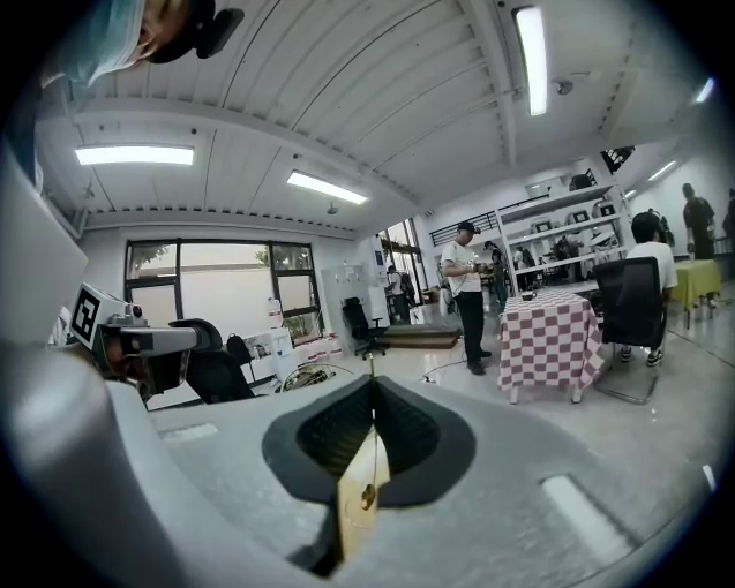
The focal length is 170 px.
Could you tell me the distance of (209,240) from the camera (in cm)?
256.0

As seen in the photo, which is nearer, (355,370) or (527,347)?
(527,347)

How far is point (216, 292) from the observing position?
8.699 ft

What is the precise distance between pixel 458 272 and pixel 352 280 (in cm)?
244.7

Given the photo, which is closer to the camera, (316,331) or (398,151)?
(398,151)

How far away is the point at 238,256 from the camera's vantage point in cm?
297.7

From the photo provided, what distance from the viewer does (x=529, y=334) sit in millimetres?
938

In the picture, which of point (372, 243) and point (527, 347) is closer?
point (527, 347)

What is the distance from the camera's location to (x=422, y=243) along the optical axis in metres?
6.564

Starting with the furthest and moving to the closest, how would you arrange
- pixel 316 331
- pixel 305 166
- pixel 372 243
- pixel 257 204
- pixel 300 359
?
pixel 372 243
pixel 316 331
pixel 300 359
pixel 257 204
pixel 305 166

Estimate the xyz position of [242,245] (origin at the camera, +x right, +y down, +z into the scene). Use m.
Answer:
(-2.533, -0.987, 3.046)

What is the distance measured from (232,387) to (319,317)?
11.341 ft

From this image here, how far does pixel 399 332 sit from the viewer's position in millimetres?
3571

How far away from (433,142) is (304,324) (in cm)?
415.2

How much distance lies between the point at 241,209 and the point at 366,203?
7.686ft

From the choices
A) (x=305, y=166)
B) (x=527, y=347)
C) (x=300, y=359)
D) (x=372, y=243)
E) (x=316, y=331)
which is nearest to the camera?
(x=527, y=347)

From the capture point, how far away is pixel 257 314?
3.153 meters

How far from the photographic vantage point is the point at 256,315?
313.6cm

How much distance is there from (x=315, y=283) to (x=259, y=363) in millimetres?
2077

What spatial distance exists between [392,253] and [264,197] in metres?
4.253

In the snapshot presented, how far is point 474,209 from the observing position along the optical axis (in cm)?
602.3

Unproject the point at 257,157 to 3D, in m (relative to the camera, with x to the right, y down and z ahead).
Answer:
(-1.332, -1.645, 1.577)

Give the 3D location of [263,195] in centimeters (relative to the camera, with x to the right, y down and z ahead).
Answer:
(-165.9, -156.5, 232.3)
